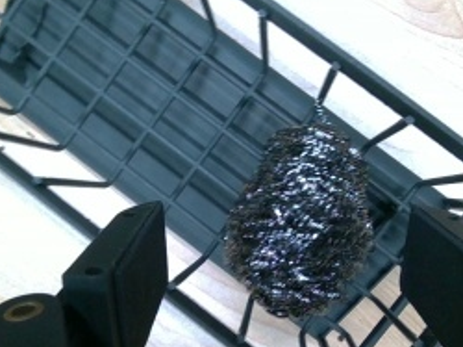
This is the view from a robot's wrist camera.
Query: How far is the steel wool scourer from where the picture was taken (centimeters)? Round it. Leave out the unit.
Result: 13
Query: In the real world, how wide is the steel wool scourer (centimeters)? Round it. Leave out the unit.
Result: 6
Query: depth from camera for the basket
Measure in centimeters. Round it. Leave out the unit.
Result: 20
